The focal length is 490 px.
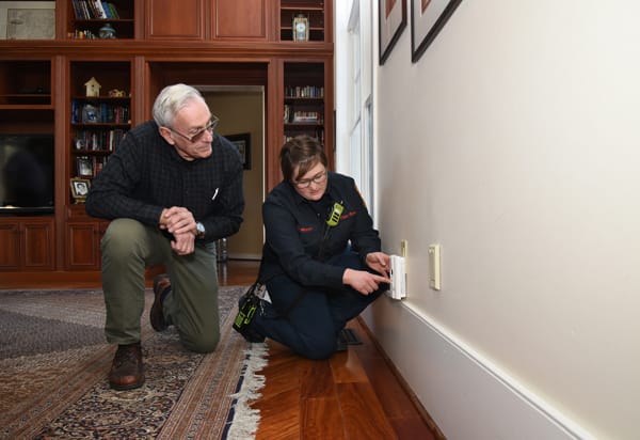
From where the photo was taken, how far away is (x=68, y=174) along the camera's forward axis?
4.60m

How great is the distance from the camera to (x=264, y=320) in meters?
1.80

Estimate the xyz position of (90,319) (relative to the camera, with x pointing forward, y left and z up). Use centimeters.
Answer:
(255, 120, -52)

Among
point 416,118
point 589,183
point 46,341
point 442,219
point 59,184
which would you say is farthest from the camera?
point 59,184

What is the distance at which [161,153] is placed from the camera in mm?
1685

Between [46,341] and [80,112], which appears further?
[80,112]

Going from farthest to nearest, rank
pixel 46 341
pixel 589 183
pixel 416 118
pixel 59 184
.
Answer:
pixel 59 184 > pixel 46 341 > pixel 416 118 > pixel 589 183

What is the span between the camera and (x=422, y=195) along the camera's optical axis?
1.27 m

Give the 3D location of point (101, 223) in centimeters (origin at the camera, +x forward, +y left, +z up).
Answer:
(454, 203, -3)

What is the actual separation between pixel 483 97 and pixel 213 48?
14.0ft

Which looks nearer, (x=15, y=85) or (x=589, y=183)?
(x=589, y=183)

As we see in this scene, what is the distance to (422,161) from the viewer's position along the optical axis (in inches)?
50.1

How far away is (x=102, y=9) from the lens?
4723mm

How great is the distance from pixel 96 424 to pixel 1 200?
454 cm

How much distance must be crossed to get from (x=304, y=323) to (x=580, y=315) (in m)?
1.19

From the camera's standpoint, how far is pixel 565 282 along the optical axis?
0.63m

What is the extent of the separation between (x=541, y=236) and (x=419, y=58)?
0.76 metres

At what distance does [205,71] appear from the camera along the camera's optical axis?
16.7 ft

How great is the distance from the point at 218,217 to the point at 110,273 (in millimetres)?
431

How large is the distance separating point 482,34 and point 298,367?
1156 millimetres

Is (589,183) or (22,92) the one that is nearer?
(589,183)

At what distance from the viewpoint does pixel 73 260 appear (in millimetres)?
4535

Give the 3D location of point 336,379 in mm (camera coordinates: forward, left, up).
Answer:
(1488, -50, -486)
